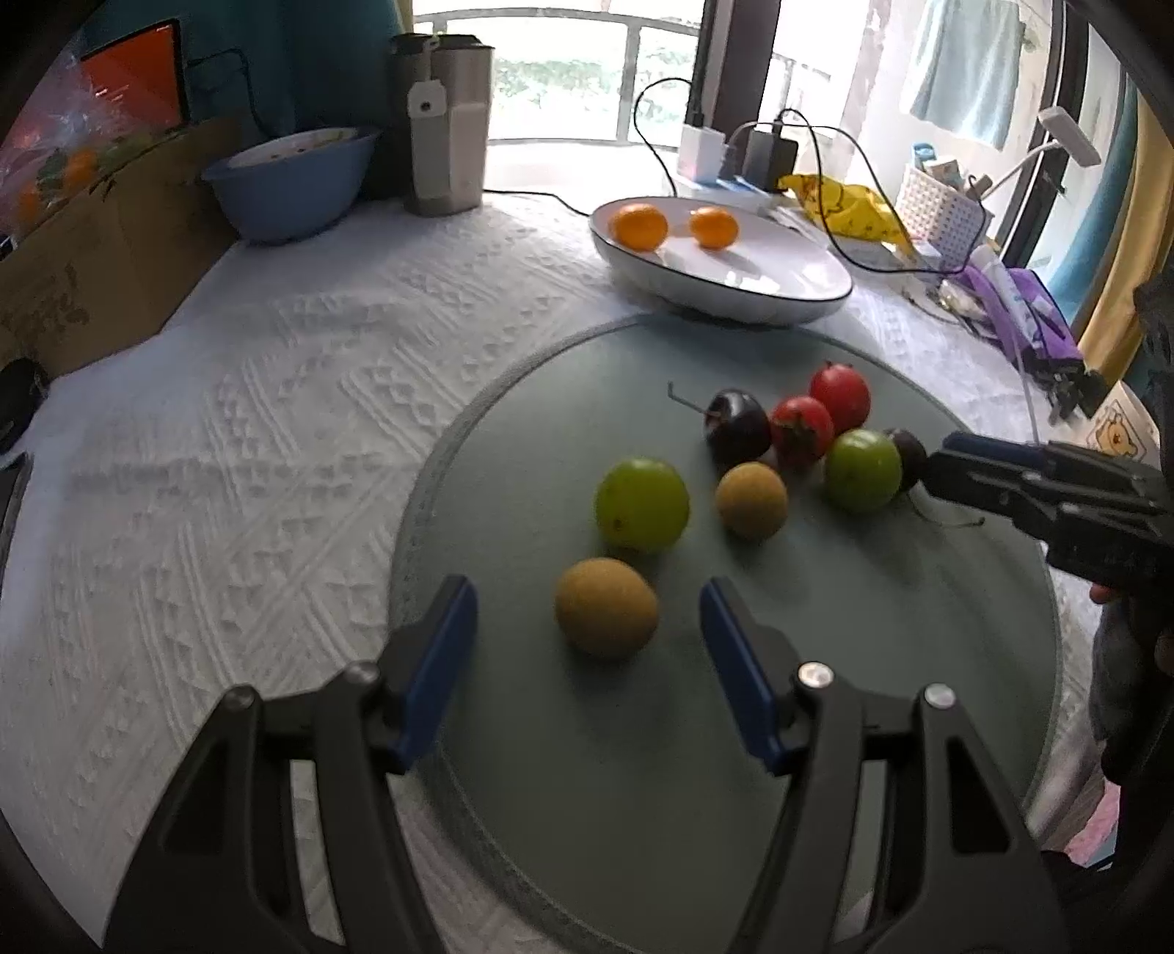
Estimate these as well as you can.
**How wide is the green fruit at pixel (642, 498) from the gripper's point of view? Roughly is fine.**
Measured across, the green fruit at pixel (642, 498) comes to 0.03 m.

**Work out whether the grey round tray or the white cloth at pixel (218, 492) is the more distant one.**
Between the grey round tray and the white cloth at pixel (218, 492), the one lying at greater depth is the white cloth.

